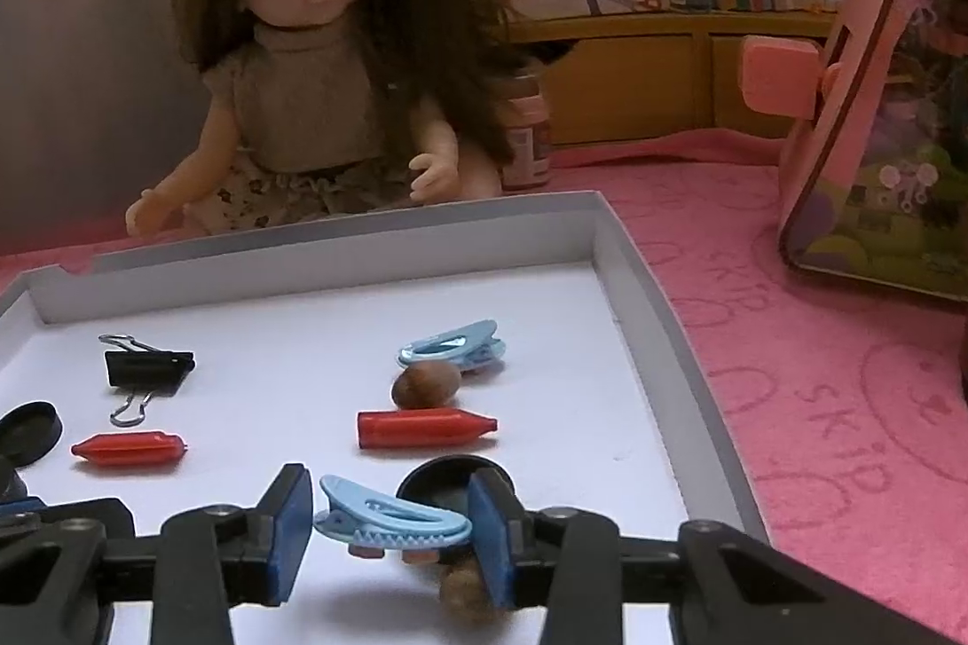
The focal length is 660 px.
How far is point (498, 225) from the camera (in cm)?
29.0
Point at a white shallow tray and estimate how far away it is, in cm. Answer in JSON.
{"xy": [295, 323], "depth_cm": 29.1}
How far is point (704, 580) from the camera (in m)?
0.07
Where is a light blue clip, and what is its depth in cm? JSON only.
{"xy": [373, 519], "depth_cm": 12.1}
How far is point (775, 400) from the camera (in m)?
0.20
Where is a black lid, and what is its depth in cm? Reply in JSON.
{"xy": [28, 431], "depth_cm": 24.0}
